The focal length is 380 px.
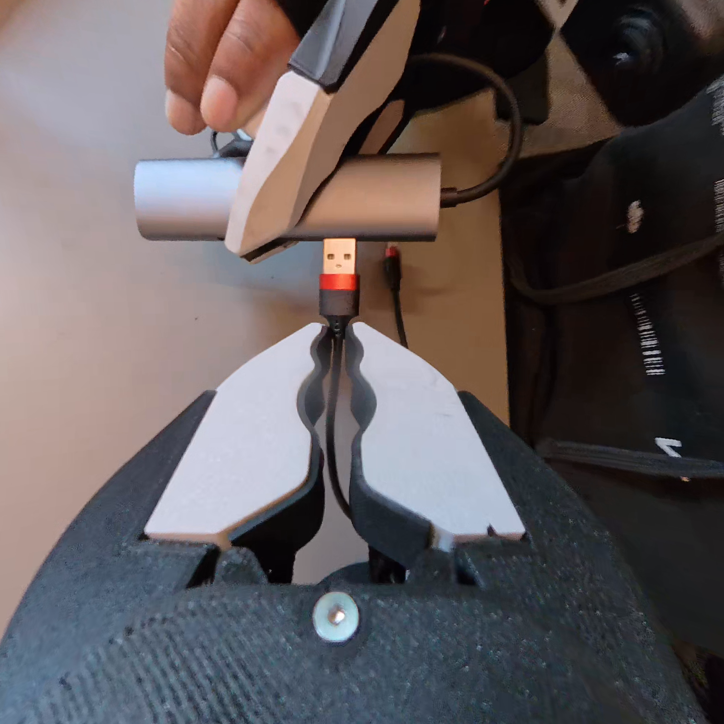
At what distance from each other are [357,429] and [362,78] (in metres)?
0.167

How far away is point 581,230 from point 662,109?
131mm

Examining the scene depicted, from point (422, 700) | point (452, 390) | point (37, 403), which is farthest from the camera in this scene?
point (37, 403)

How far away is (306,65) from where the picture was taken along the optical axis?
0.101 meters

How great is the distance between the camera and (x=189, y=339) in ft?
0.613

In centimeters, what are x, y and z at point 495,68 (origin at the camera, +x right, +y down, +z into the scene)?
(9.3, -20.9, 27.5)

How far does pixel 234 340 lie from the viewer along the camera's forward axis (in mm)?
196

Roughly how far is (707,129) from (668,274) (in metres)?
0.076

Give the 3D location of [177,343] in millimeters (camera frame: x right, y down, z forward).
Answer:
(-93, -10, 184)

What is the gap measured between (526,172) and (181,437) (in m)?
0.339

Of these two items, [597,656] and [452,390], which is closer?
[597,656]

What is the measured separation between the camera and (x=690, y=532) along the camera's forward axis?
0.223 meters

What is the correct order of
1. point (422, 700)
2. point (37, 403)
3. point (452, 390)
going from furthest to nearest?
point (37, 403) > point (452, 390) > point (422, 700)

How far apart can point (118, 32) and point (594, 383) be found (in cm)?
32.3

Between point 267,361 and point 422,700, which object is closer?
point 422,700

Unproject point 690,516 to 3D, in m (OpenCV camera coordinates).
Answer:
(0.176, 0.083, 0.222)

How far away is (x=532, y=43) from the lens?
274mm

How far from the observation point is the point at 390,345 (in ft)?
0.372

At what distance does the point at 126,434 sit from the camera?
17.4 centimetres

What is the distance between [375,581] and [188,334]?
0.165 meters

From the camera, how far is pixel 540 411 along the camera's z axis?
269mm

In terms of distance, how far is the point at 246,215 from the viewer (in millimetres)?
119

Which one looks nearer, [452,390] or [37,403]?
[452,390]
